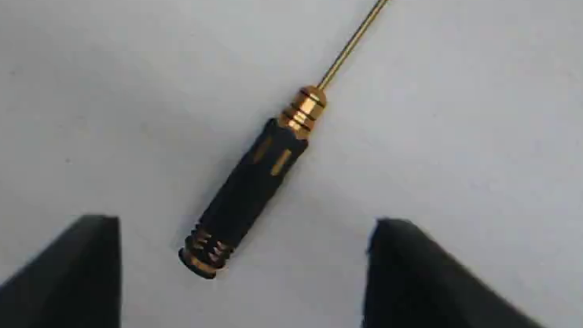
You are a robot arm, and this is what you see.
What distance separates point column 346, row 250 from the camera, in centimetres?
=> 28.8 cm
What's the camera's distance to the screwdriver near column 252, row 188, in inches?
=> 10.8 in
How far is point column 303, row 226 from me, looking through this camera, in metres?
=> 0.288 m
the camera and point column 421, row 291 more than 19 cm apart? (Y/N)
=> N
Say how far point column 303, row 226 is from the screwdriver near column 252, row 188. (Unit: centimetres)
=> 2.9 cm
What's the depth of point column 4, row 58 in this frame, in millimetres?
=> 286 mm
